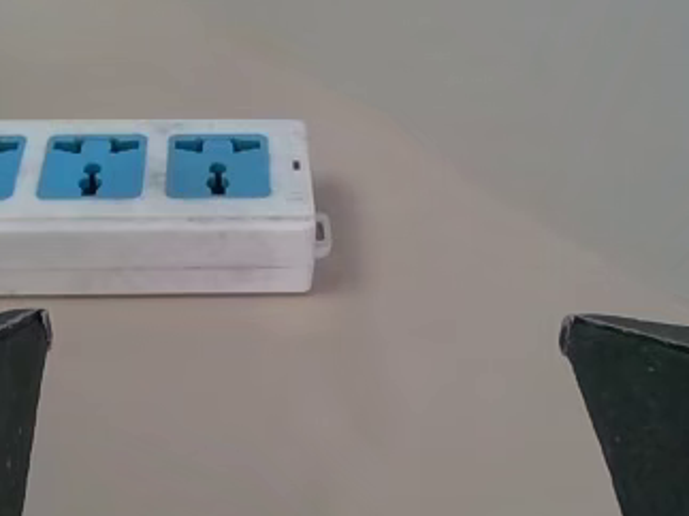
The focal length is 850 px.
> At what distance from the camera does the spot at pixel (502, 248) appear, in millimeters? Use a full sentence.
The distance between the lens and the spot at pixel (502, 248) is 302 millimeters.
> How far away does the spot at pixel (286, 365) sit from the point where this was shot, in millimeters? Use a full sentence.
The spot at pixel (286, 365) is at a depth of 257 millimeters.
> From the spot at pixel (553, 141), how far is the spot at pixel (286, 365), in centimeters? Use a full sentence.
Going straight from the spot at pixel (553, 141) to the spot at pixel (286, 365) covers 15.8 centimeters.
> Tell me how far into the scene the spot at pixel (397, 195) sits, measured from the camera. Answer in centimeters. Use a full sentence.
Relative to the camera, the spot at pixel (397, 195) sits at a depth of 31.8 centimeters.
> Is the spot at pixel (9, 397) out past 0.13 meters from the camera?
no
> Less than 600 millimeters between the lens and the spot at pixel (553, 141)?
yes
